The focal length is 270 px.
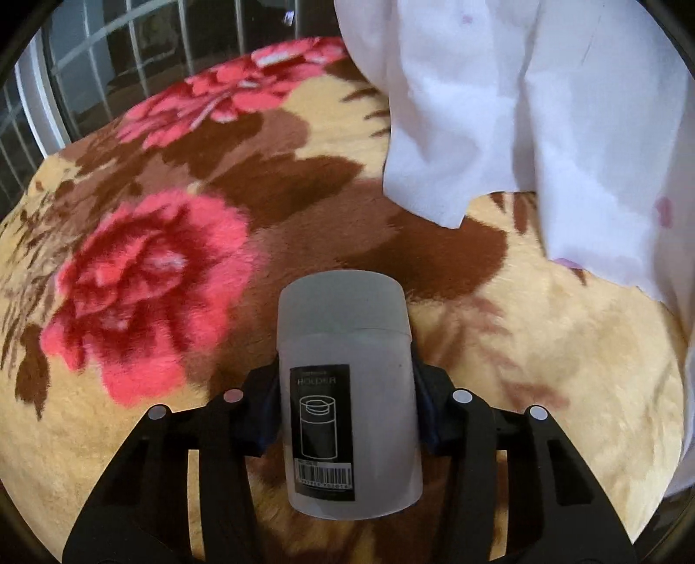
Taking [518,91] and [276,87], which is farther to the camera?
[276,87]

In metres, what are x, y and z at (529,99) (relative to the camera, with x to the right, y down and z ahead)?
(0.162, -0.164, 0.156)

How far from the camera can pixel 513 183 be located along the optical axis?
0.660 ft

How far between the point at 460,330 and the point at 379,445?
89 millimetres

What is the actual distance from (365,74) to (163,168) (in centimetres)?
21.9

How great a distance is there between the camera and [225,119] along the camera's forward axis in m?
0.230

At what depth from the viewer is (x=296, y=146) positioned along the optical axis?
20.7 centimetres

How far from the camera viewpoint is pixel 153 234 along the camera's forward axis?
0.506ft

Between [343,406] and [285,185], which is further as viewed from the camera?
[285,185]

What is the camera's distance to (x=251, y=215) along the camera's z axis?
16.6 cm

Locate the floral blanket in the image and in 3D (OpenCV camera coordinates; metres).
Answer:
[143, 269], at (-0.138, -0.008, 0.141)

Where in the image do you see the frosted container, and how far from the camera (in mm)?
(348,391), 70 mm

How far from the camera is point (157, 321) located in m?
0.128

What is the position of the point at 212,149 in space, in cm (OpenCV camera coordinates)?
(-13.0, -12.6, 20.7)

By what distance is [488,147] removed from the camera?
0.442 ft

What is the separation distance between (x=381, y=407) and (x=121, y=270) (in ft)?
0.623

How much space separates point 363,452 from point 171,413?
6.1 cm

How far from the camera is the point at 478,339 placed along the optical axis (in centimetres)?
13.3

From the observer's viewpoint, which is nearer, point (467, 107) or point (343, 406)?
point (343, 406)
